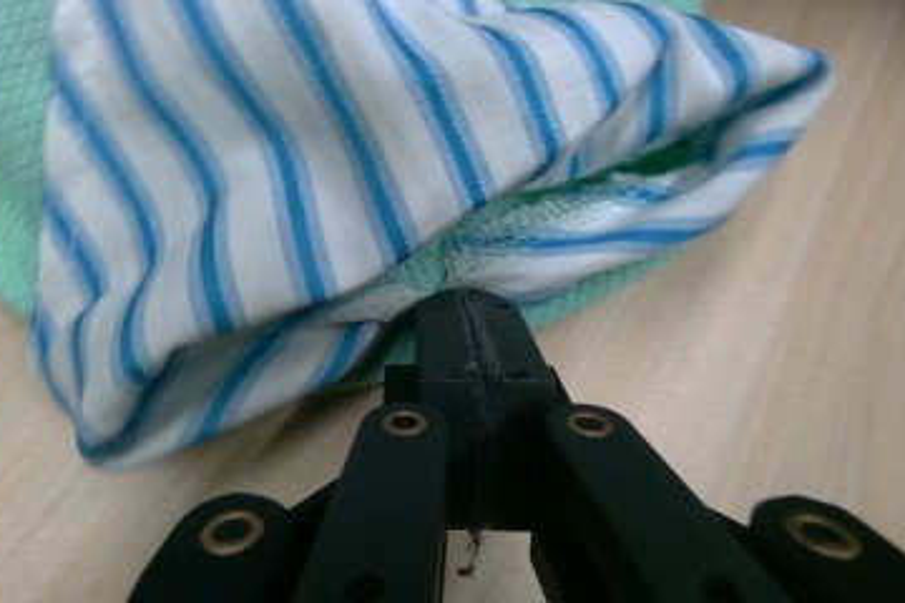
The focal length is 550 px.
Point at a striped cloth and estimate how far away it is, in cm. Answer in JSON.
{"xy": [282, 134], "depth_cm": 8.6}
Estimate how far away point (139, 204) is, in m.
0.082
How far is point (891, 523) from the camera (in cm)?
11.5
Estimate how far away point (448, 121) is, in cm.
8.0
